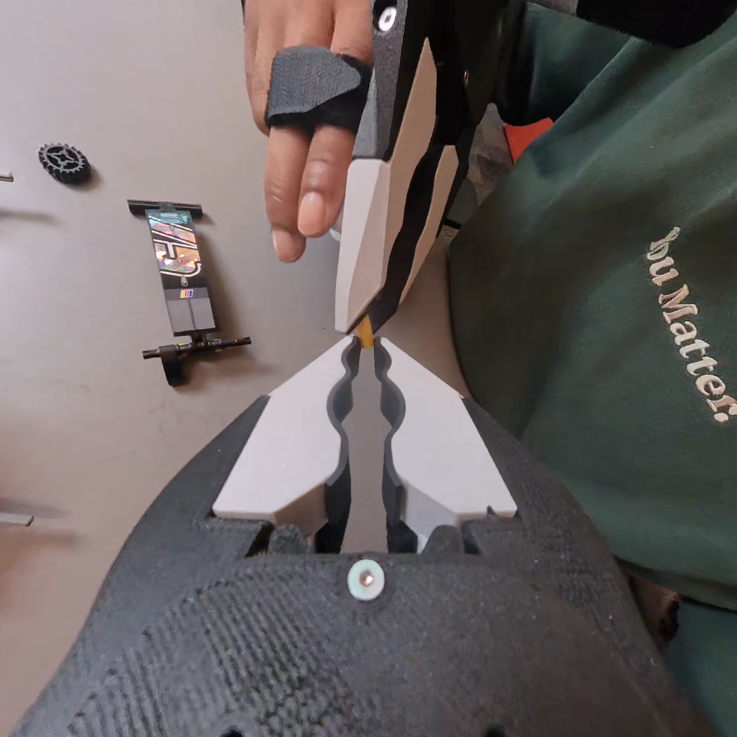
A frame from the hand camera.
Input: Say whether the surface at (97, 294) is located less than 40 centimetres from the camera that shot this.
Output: Yes
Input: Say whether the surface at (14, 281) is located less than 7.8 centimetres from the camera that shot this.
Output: No
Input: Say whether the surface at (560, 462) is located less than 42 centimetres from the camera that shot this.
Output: Yes
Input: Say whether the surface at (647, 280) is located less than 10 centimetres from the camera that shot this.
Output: No
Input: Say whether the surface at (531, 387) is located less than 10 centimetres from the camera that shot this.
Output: No
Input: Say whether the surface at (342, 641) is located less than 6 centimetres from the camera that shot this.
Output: Yes
